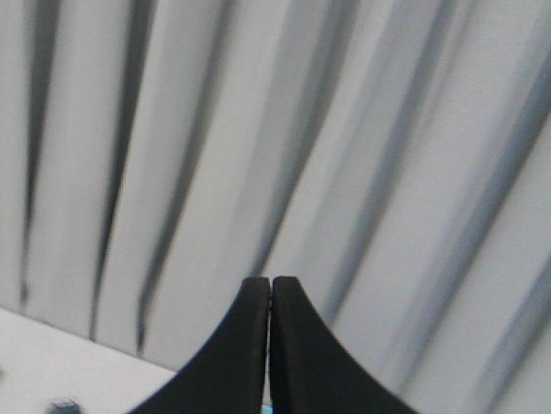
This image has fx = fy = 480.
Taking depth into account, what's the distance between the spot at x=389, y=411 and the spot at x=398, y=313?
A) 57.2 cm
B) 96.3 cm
A) 57.2 cm
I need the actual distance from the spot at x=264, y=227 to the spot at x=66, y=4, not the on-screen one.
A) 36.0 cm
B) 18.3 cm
A) 36.0 cm
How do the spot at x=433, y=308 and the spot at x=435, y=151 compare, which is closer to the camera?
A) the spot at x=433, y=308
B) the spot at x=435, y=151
B) the spot at x=435, y=151
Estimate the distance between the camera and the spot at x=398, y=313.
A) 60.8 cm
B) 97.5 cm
A) 60.8 cm
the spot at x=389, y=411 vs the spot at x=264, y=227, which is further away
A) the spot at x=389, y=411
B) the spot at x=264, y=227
B) the spot at x=264, y=227
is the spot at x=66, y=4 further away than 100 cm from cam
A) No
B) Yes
A) No
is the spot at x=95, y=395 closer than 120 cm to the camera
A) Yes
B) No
A) Yes
